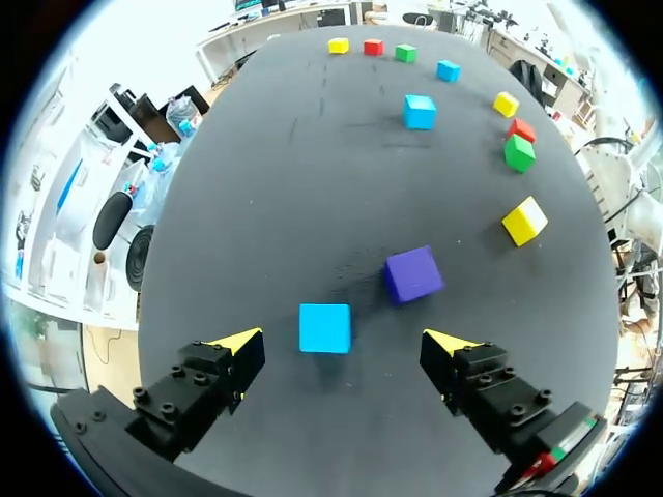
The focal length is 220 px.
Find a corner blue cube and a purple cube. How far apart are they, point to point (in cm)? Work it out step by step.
Corner blue cube: at (323, 327), depth: about 12.6 cm
Purple cube: at (413, 273), depth: about 13.1 cm
Offset across the image: about 6.5 cm
Depth offset = 13.1 - 12.6 = 0.5 cm
Straight-line distance = sqrt(offset across the image^2 + depth offset^2) = sqrt(6.5^2 + 0.5^2) = 6.5 cm
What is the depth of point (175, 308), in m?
0.169
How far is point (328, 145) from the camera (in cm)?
21.1
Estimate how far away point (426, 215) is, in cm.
17.6
